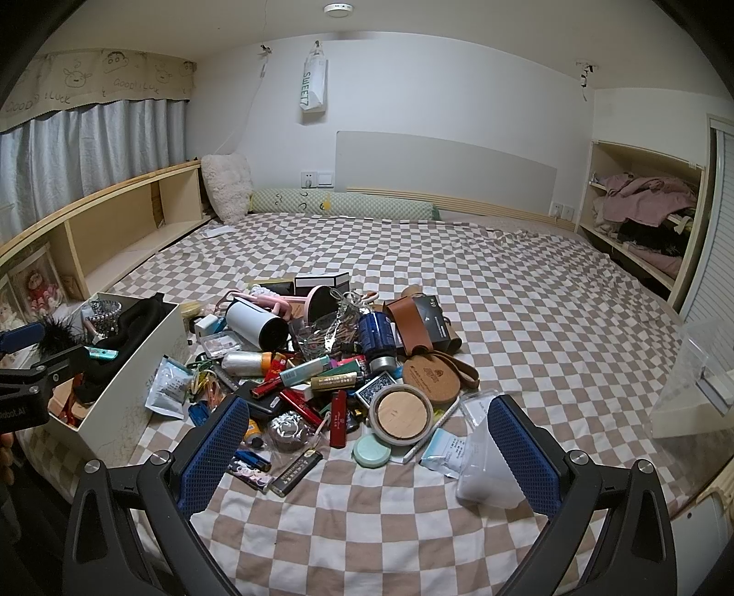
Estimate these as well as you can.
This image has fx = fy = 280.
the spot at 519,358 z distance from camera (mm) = 500
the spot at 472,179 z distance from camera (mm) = 1189
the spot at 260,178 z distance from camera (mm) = 1261
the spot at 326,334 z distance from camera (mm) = 453
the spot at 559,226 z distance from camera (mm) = 1230
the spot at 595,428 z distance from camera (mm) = 339
